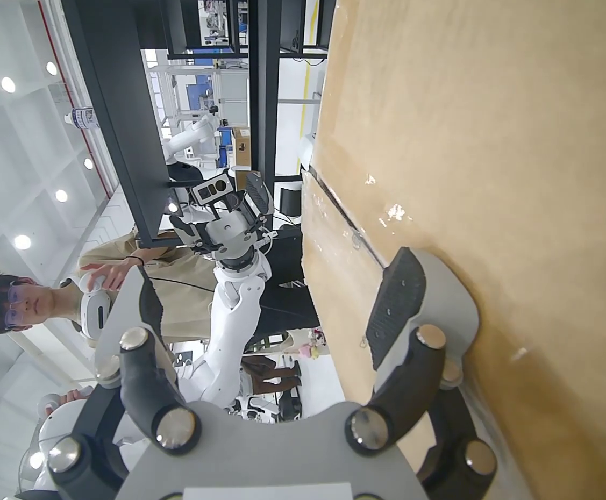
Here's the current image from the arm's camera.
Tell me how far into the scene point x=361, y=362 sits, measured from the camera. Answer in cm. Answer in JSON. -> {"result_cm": 18}
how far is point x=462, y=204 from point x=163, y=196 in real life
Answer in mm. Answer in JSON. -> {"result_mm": 808}
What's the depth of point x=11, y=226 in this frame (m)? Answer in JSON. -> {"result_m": 3.21}
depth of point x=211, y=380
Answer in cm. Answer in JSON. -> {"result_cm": 51}
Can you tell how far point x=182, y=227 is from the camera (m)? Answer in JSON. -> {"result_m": 0.31}
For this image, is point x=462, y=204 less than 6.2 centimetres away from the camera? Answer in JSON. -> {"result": false}
